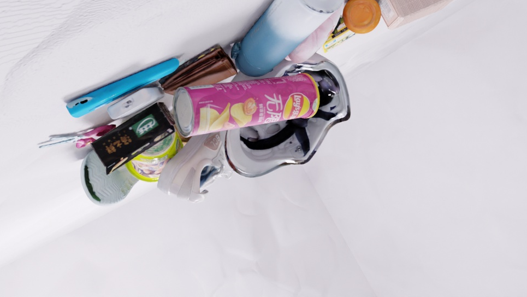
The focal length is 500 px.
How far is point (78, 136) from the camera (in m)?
0.723
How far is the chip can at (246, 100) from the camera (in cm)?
73.1
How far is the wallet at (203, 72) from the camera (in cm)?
73.9
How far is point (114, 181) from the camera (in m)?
0.909
